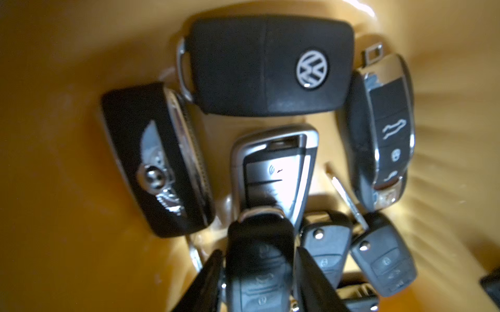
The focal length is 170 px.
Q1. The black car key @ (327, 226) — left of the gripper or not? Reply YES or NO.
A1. NO.

